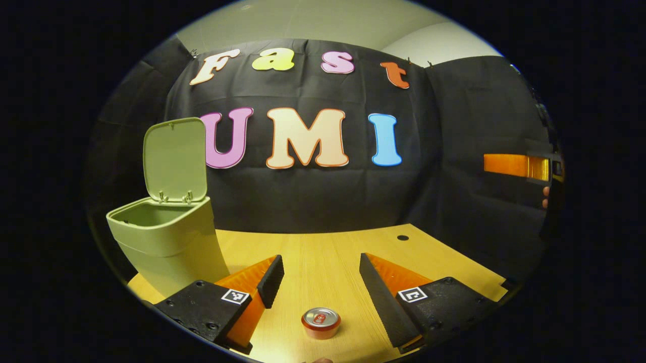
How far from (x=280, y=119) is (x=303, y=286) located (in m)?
0.686

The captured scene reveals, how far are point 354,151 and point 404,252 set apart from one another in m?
0.514

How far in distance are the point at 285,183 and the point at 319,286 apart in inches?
18.21

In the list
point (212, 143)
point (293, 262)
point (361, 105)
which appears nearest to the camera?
point (293, 262)

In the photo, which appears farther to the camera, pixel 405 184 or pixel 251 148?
pixel 405 184

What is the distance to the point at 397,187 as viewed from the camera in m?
0.724

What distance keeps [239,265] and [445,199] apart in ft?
3.176

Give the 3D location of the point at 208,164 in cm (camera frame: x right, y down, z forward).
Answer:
(-51.6, -10.3, 59.5)

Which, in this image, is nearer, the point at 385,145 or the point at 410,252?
the point at 410,252

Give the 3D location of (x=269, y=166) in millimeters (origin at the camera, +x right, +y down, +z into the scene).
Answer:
(-220, -85, 641)

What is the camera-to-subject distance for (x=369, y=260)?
127 millimetres

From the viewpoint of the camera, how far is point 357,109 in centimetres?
66.0

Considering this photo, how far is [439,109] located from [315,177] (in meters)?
0.857

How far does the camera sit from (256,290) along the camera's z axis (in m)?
0.077

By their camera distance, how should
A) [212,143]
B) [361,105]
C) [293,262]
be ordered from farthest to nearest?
[361,105], [212,143], [293,262]

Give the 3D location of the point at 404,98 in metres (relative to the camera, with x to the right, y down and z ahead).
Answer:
(0.449, -0.536, 0.683)

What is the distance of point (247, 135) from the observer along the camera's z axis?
603 millimetres

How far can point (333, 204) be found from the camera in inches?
27.83

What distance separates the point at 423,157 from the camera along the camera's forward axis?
695 mm

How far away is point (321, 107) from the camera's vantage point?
0.640 metres

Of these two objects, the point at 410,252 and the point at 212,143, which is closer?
the point at 410,252

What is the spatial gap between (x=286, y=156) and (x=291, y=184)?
0.135 m

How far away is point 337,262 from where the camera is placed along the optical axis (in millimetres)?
471
